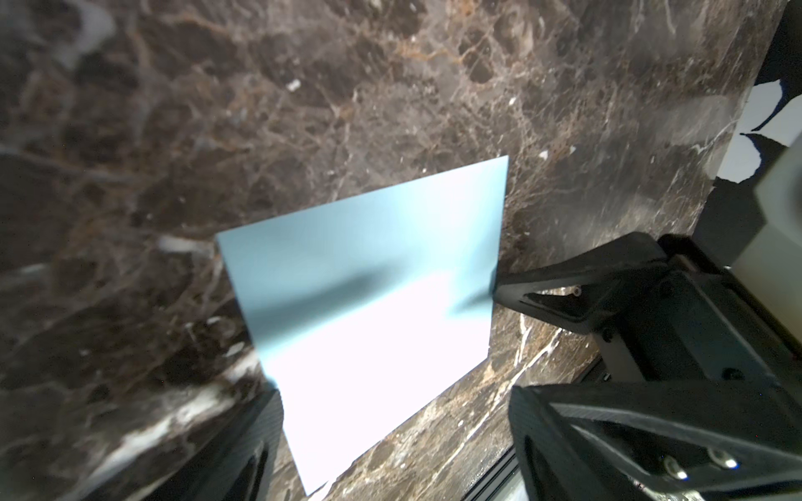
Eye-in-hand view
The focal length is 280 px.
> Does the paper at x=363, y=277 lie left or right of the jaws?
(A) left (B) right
A
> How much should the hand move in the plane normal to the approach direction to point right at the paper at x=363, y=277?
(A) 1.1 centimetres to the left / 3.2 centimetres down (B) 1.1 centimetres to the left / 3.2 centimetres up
B
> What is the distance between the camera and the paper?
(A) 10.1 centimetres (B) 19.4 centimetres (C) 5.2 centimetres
A
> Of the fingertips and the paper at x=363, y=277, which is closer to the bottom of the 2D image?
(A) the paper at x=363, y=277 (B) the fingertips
B
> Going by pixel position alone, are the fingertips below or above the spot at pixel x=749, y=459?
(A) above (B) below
A
